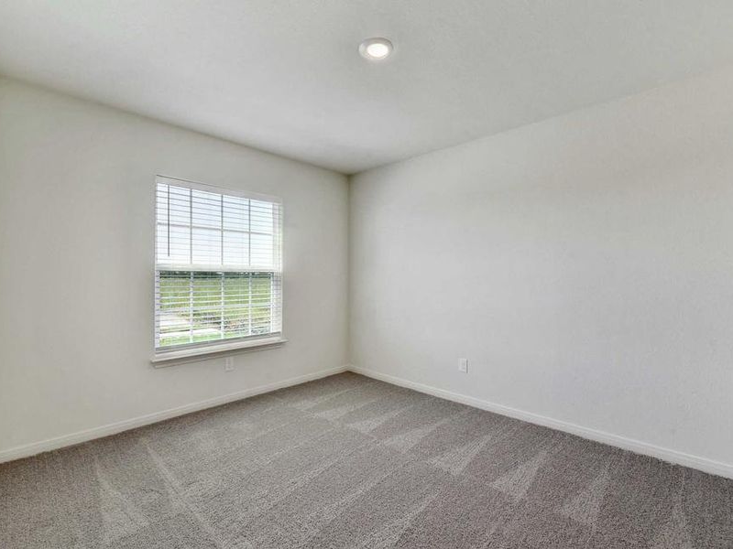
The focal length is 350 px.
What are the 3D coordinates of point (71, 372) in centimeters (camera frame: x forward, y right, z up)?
(255, -211, -71)

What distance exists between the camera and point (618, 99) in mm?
2495

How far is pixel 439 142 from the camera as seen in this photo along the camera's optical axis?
3366 millimetres

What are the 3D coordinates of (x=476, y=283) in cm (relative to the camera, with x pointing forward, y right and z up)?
(330, 104, -8)

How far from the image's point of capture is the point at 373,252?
13.9 feet

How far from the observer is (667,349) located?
2335 millimetres

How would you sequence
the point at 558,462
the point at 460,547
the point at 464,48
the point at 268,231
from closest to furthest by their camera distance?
the point at 460,547 < the point at 464,48 < the point at 558,462 < the point at 268,231

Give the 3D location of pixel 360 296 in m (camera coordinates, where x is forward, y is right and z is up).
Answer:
(4.37, -0.07, -0.28)

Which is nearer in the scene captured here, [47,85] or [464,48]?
[464,48]

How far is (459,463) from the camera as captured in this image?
232 centimetres

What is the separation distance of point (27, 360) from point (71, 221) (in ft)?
3.21

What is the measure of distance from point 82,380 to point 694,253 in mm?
4294

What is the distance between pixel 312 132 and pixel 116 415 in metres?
2.80

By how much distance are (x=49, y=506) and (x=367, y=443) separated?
184 cm

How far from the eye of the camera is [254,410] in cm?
320

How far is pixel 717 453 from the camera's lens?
7.12 feet

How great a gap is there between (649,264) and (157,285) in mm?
3725

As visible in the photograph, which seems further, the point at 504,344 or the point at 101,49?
the point at 504,344

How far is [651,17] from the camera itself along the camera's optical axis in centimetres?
172

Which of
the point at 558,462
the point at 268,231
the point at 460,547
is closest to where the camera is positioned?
the point at 460,547

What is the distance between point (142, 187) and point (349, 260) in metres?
2.36

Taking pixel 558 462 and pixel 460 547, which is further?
pixel 558 462

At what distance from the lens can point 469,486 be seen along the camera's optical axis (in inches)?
81.5
